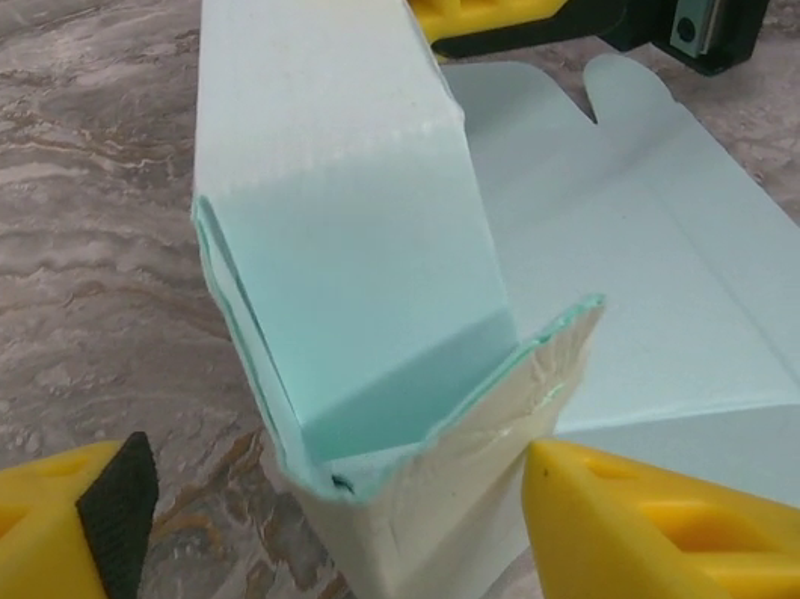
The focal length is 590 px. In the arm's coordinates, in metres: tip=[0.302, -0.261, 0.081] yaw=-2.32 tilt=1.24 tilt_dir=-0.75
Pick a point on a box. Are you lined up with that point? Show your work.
Box: at (347, 236)
Going straight down, the gripper lands at: (332, 474)
Error right in the picture ≈ 0.001 m
Error up in the picture ≈ 0.019 m
Picture right, in the arm's axes = (cos(yaw), sin(yaw)) = (cos(-2.32), sin(-2.32)) = (-0.681, -0.732)
Picture up, in the arm's axes = (-sin(yaw), cos(yaw)) = (0.732, -0.681)
Move = error right · picture right + error up · picture up = 0.001 · (-0.681, -0.732) + 0.019 · (0.732, -0.681) = (0.013, -0.014) m
Goal = tip + move = (0.302, -0.261) + (0.013, -0.014) = (0.315, -0.275) m
Distance to move = √(0.013² + (-0.014)²) = 0.019 m
Lined up (within 0.02 m)? 0.019 < 0.02, so yes
